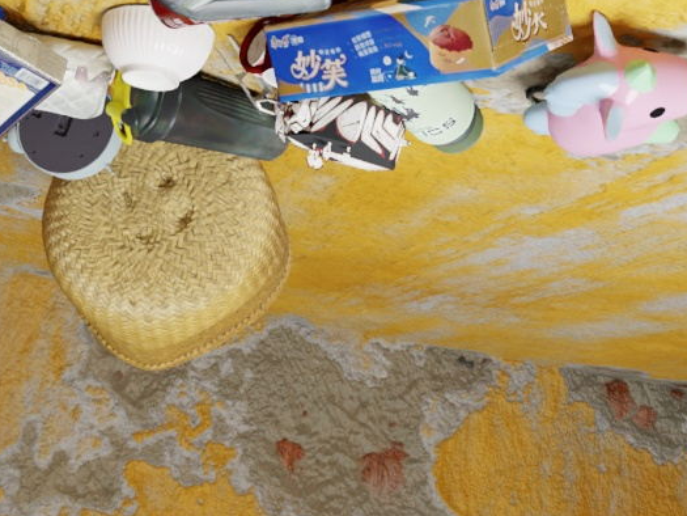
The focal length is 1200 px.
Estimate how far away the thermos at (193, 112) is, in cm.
136.8
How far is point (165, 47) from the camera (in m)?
1.204
